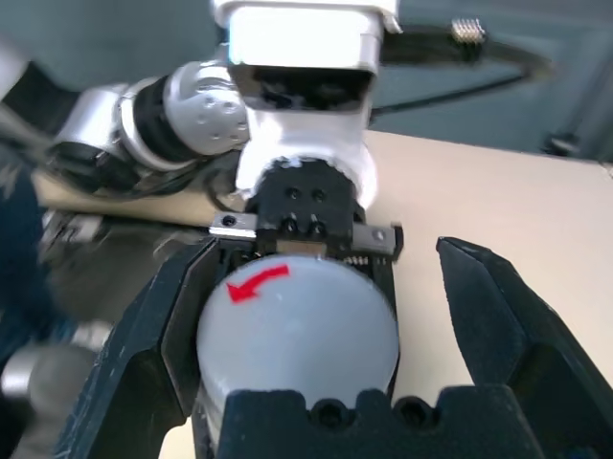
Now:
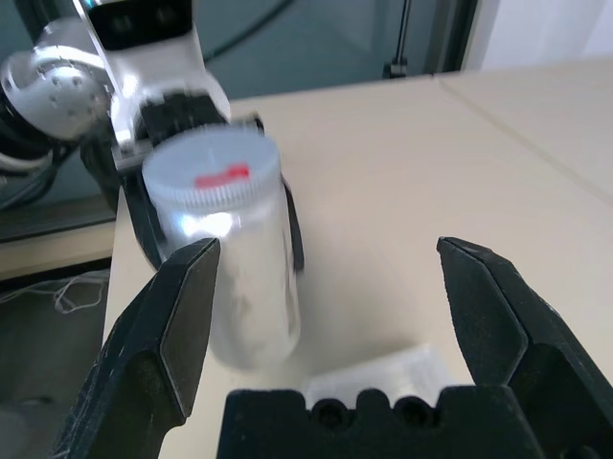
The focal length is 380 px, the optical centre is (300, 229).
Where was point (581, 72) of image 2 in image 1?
out of view
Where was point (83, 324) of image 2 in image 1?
hidden
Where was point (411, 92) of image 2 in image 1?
[571, 176]
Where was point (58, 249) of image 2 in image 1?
[173, 204]
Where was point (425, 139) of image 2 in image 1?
[573, 239]
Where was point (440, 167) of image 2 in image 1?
[581, 280]
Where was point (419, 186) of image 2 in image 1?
[549, 295]
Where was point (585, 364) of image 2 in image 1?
on the gripper
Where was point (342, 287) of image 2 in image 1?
[429, 381]
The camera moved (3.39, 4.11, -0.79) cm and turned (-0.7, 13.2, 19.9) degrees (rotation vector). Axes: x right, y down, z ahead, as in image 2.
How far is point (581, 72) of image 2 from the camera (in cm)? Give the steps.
In image 1: out of view, so can't triangulate
Depth by eye ≈ 78.0 cm
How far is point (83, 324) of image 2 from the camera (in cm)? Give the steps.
In image 1: hidden, so can't triangulate
Depth by eye ≈ 103.3 cm
